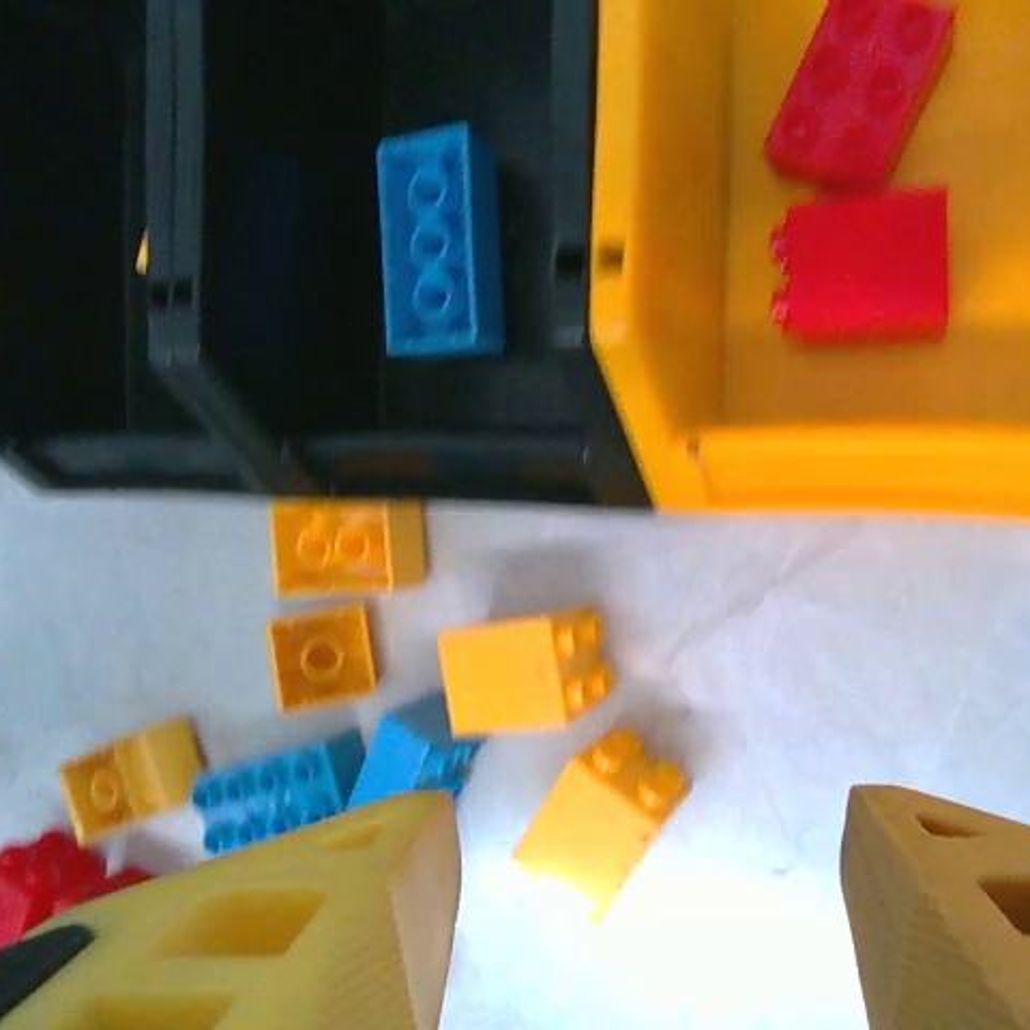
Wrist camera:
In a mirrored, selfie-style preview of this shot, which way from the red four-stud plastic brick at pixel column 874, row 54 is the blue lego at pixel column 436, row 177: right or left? right
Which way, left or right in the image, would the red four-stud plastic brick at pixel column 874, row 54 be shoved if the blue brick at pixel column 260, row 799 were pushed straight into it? right
